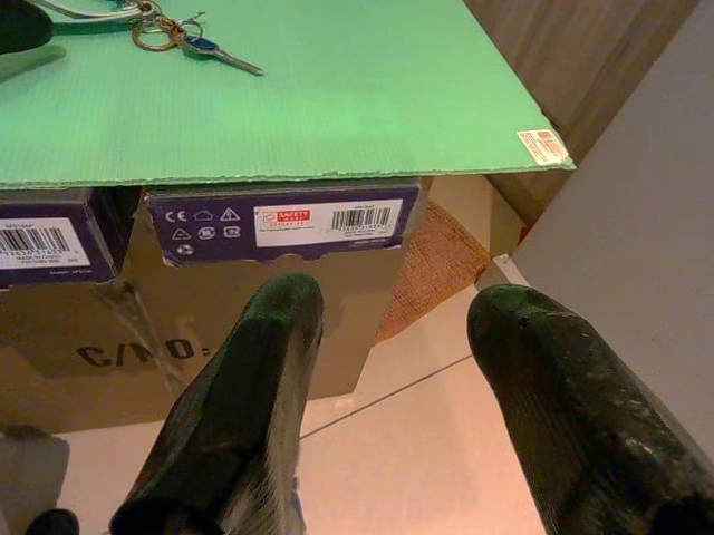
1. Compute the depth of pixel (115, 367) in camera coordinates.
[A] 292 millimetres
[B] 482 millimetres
B
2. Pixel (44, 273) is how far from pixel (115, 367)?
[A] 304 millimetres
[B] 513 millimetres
A
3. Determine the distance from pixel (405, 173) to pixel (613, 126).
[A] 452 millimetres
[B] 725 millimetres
A
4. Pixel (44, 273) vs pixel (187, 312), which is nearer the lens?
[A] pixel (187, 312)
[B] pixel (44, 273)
B
